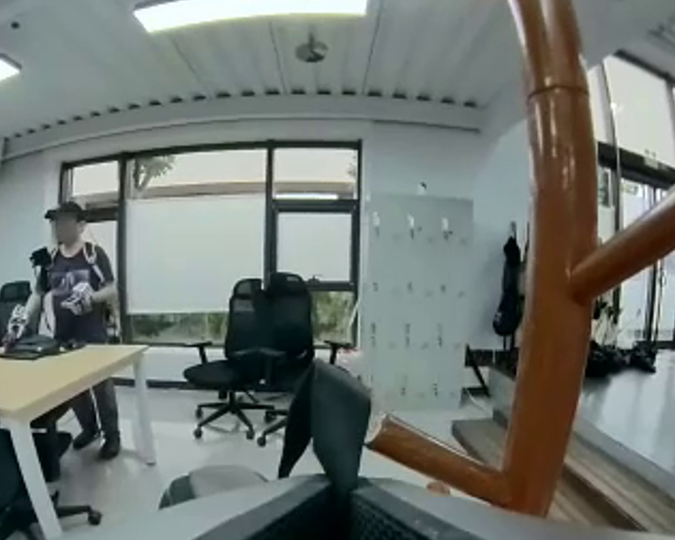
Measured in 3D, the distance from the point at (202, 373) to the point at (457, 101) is 3.4 m.
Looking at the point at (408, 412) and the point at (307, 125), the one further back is the point at (307, 125).
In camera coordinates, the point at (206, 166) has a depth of 3.3 m.
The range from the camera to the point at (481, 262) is 3.1 m.
